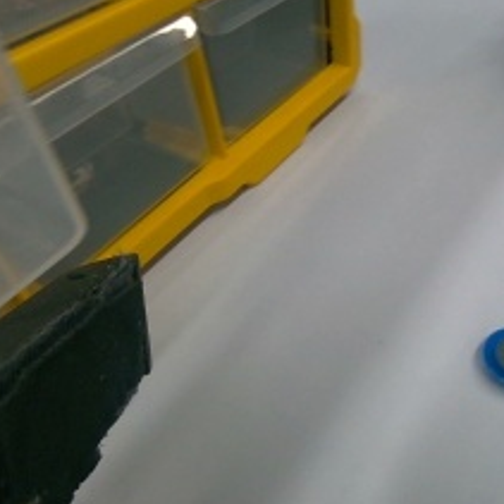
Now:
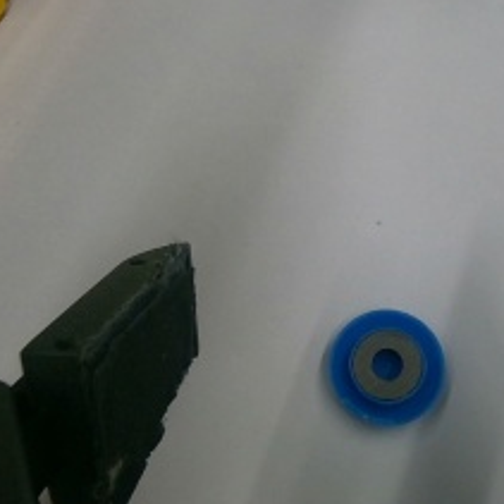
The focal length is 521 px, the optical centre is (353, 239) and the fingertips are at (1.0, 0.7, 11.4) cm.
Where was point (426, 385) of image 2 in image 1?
out of view
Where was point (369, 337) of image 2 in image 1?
out of view
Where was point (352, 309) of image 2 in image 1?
[496, 327]
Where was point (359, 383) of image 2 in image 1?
[500, 362]
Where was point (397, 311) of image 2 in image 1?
out of view
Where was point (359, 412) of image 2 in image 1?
[498, 377]
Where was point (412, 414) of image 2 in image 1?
out of view
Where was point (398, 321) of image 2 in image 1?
out of view
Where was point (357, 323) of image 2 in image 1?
[499, 332]
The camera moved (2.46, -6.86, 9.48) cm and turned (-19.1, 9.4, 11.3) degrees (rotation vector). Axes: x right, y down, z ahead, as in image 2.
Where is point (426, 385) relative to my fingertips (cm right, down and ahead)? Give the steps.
In image 1: out of view, so can't triangulate
Depth ≈ 13.0 cm
Right of the camera = (x - centre x) * depth / focal length = (426 - 353) * 13.0 / 521 = 1.8 cm
Down from the camera = (y - centre y) * depth / focal length = (385 - 239) * 13.0 / 521 = 3.6 cm
From the fingertips = (right, down, depth) - fingertips = (1.8, 3.6, 13.0) - (1.0, 0.7, 11.4) = (0.8, 2.9, 1.6) cm
Between the fingers? no
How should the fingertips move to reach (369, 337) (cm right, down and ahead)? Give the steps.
In image 1: out of view, so can't triangulate
Depth ≈ 13.4 cm
Right of the camera = (x - centre x) * depth / focal length = (369 - 353) * 13.4 / 521 = 0.4 cm
Down from the camera = (y - centre y) * depth / focal length = (337 - 239) * 13.4 / 521 = 2.5 cm
From the fingertips = (right, down, depth) - fingertips = (0.4, 2.5, 13.4) - (1.0, 0.7, 11.4) = (-0.6, 1.8, 2.0) cm
Between the fingers? no
